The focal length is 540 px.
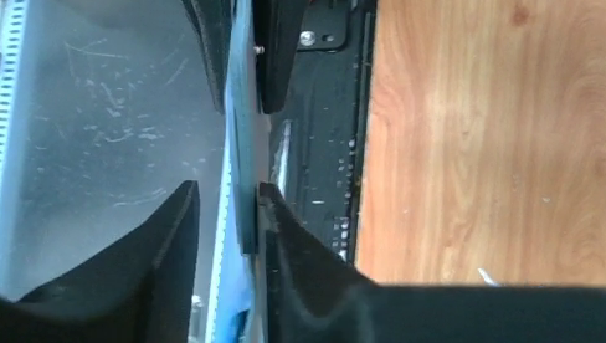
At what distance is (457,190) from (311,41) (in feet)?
0.60

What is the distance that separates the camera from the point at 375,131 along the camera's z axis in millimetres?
464

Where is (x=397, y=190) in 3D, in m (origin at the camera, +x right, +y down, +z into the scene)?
(0.077, 0.015, 0.454)

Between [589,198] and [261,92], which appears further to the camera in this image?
[589,198]

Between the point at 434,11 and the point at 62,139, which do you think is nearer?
the point at 434,11

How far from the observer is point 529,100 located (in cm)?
41.8

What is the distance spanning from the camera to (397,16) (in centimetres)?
46.4

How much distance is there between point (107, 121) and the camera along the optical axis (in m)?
0.58

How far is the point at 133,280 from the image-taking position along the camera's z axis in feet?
0.26

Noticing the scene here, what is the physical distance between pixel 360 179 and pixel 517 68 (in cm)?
15.2

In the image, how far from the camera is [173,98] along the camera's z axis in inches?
21.64

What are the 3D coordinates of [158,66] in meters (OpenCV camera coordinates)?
(-0.158, -0.114, 0.562)

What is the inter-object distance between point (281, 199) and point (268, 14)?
0.179ft

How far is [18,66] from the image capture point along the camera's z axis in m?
0.66

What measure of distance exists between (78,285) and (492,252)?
0.39 metres

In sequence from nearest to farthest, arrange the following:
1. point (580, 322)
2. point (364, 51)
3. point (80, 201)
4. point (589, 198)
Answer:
point (580, 322) → point (589, 198) → point (364, 51) → point (80, 201)

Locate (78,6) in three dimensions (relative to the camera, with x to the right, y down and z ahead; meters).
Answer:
(-0.277, -0.203, 0.622)

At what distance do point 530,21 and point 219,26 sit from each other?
0.35 meters

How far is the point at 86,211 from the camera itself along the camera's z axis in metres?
0.59

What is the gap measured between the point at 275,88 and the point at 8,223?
1.970 ft

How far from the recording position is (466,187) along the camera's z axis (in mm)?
433

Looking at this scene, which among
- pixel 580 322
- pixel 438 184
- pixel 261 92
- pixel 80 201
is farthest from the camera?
pixel 80 201
